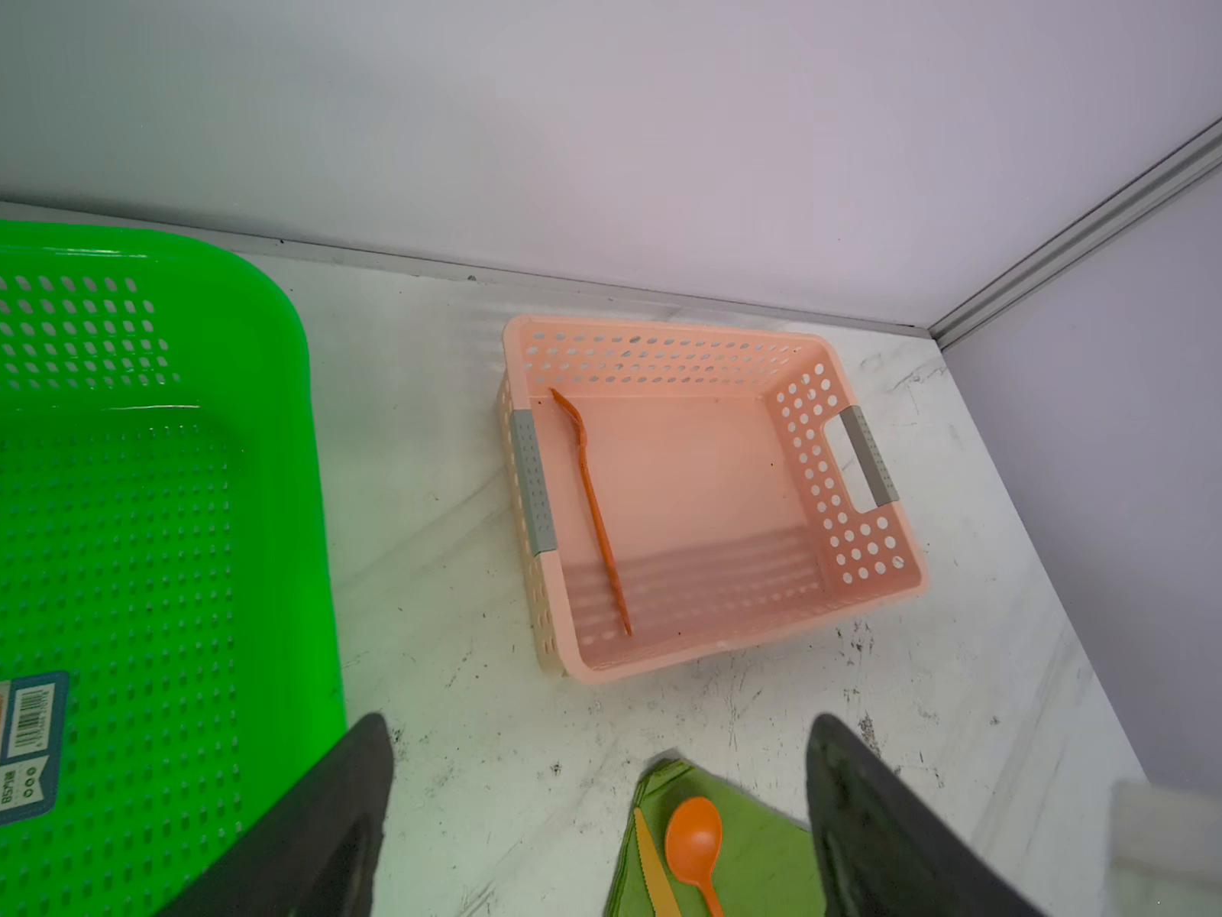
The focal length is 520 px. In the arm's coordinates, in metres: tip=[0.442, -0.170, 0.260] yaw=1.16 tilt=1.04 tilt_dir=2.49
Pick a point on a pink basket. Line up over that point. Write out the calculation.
Pink basket: pixel (676, 336)
Going straight down, the gripper lands at: (435, 768)
Error right in the picture ≈ 0.123 m
Error up in the picture ≈ 0.259 m
Picture right, in the arm's axes = (cos(yaw), sin(yaw)) = (cos(1.16), sin(1.16)) = (0.399, 0.917)
Picture up, in the arm's axes = (-sin(yaw), cos(yaw)) = (-0.917, 0.399)
Move = error right × picture right + error up × picture up = 0.123 × (0.399, 0.917) + 0.259 × (-0.917, 0.399) = (-0.188, 0.216) m
Target = tip + move = (0.442, -0.170) + (-0.188, 0.216) = (0.254, 0.046) m
Length of the move = √((-0.188)² + 0.216²) = 0.286 m
Lined up before the move (within 0.02 m)? 0.286 ≥ 0.02, so no
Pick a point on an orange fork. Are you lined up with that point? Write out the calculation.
Orange fork: pixel (594, 509)
Going straight down, the gripper lands at: (435, 768)
Error right in the picture ≈ 0.087 m
Error up in the picture ≈ 0.153 m
Picture right, in the arm's axes = (cos(yaw), sin(yaw)) = (cos(1.16), sin(1.16)) = (0.399, 0.917)
Picture up, in the arm's axes = (-sin(yaw), cos(yaw)) = (-0.917, 0.399)
Move = error right × picture right + error up × picture up = 0.087 × (0.399, 0.917) + 0.153 × (-0.917, 0.399) = (-0.106, 0.141) m
Target = tip + move = (0.442, -0.170) + (-0.106, 0.141) = (0.336, -0.029) m
Length of the move = √((-0.106)² + 0.141²) = 0.176 m
Lined up (within 0.02 m)? 0.176 ≥ 0.02, so no
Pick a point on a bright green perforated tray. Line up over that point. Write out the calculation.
Bright green perforated tray: pixel (282, 398)
Going straight down, the gripper lands at: (435, 768)
Error right in the picture ≈ -0.104 m
Error up in the picture ≈ 0.144 m
Picture right, in the arm's axes = (cos(yaw), sin(yaw)) = (cos(1.16), sin(1.16)) = (0.399, 0.917)
Picture up, in the arm's axes = (-sin(yaw), cos(yaw)) = (-0.917, 0.399)
Move = error right × picture right + error up × picture up = -0.104 × (0.399, 0.917) + 0.144 × (-0.917, 0.399) = (-0.174, -0.038) m
Target = tip + move = (0.442, -0.170) + (-0.174, -0.038) = (0.268, -0.208) m
Length of the move = √((-0.174)² + (-0.038)²) = 0.178 m
Lined up before the move (within 0.02 m)? 0.178 ≥ 0.02, so no
